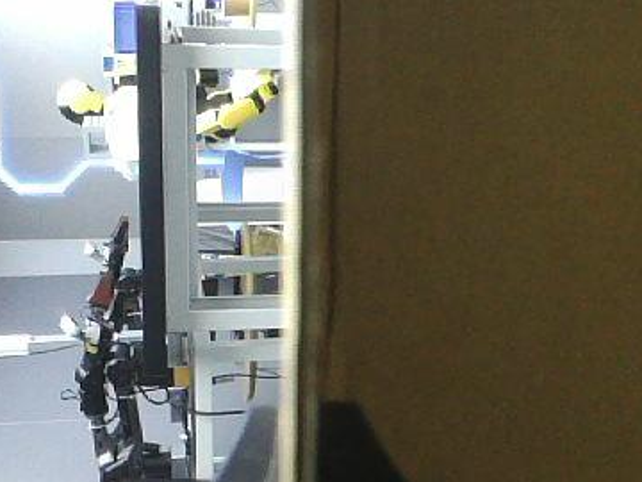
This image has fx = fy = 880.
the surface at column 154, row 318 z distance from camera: 1537 mm.
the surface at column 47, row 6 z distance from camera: 3925 mm.
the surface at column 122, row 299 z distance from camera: 1607 mm.
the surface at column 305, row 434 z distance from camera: 105 mm.
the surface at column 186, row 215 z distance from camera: 1533 mm.
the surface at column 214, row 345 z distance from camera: 1718 mm.
